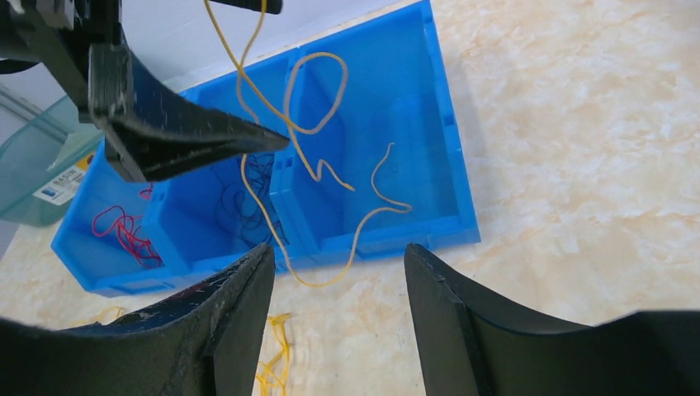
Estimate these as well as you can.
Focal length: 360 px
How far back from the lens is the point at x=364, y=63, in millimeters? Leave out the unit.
416
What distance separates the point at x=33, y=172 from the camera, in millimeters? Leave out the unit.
732
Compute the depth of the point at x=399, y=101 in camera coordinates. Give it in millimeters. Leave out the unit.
459
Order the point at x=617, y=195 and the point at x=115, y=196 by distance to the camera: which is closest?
point at x=617, y=195
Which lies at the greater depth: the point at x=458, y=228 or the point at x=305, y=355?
point at x=305, y=355
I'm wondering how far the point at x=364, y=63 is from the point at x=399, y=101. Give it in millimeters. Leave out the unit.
71
